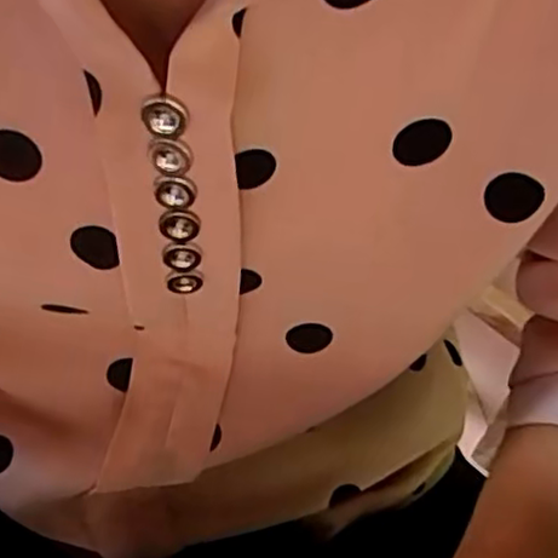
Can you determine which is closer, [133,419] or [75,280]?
[75,280]

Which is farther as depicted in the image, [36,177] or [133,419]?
[133,419]

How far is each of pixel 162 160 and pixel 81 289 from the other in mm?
77

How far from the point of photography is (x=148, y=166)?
0.734 ft

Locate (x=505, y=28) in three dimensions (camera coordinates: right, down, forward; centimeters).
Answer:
(6.0, -6.6, 22.2)

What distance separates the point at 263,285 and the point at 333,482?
14.3 cm

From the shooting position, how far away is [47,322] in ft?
0.998

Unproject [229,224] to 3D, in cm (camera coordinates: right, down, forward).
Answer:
(-1.5, -1.6, 24.3)

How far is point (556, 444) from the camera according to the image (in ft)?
0.924

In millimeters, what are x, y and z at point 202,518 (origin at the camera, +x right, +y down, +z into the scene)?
(-35, 109, 354)

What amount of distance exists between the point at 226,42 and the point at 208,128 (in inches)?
0.86

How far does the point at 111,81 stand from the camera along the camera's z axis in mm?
206

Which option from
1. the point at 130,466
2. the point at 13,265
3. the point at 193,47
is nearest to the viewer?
the point at 193,47

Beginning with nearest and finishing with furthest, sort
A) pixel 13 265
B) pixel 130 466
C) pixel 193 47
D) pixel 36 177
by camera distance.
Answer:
1. pixel 193 47
2. pixel 36 177
3. pixel 13 265
4. pixel 130 466

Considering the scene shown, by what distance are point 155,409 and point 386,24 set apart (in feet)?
0.561

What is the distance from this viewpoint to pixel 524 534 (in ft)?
0.849

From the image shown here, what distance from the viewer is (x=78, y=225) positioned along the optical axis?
25.5 centimetres

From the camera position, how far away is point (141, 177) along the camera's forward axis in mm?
227

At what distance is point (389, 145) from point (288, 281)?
5.9cm

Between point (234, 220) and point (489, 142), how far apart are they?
8.0cm

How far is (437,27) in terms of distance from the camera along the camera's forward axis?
221mm

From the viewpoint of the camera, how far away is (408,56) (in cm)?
22.6
